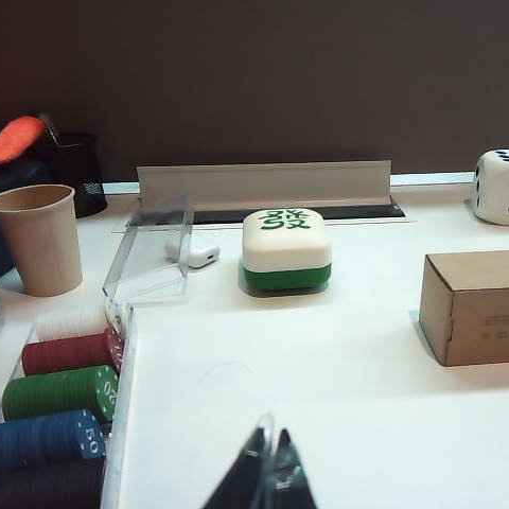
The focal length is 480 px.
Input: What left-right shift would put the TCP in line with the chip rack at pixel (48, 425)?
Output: Left by 14.1 centimeters
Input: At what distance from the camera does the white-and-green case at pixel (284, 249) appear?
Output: ~45.3 centimeters
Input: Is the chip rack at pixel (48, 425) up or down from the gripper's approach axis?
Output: Down
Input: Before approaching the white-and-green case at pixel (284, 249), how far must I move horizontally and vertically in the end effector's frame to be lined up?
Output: Left by 2.4 centimeters, down by 13.5 centimeters
